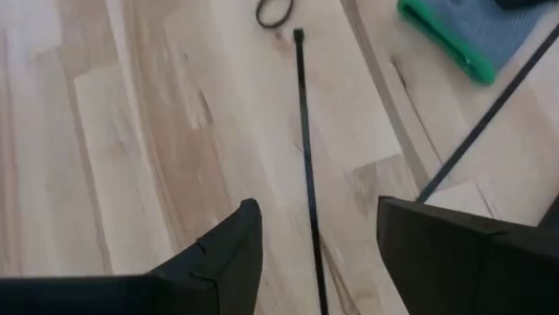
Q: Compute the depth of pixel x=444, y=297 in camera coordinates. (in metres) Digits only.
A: 0.070
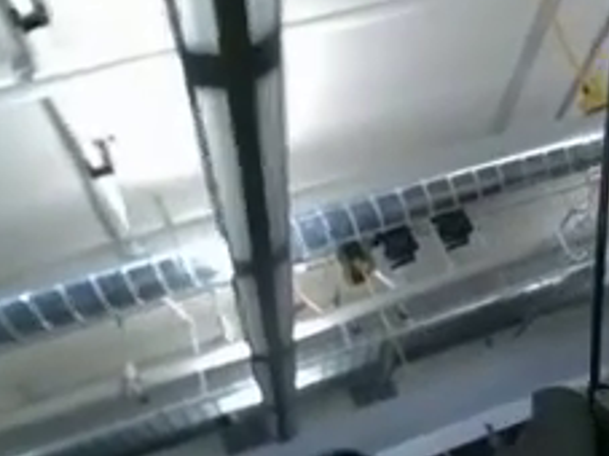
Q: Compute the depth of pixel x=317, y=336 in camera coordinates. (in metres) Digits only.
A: 4.871
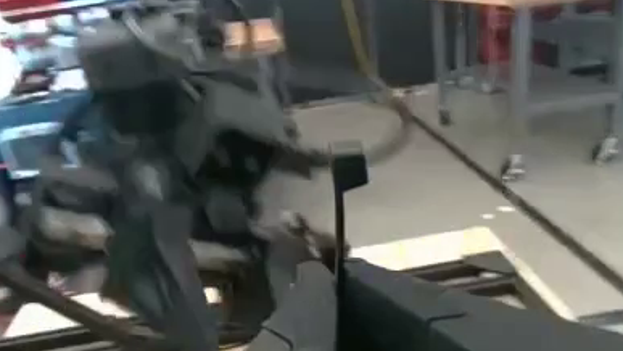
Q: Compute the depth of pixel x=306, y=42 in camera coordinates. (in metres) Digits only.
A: 4.328
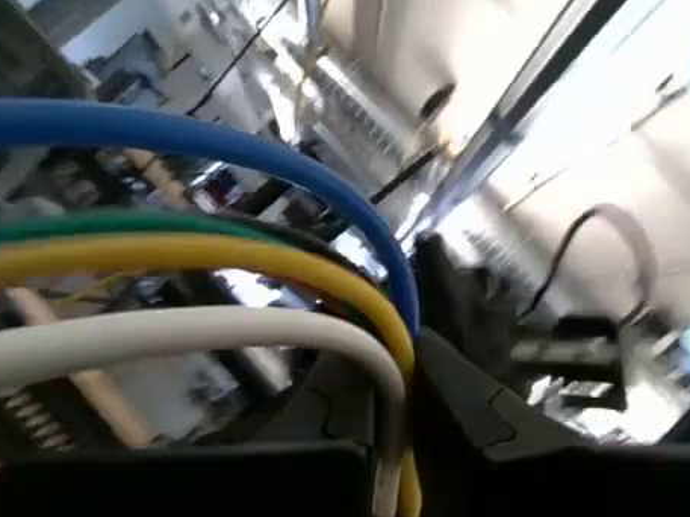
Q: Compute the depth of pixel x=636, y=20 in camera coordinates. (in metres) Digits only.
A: 1.302
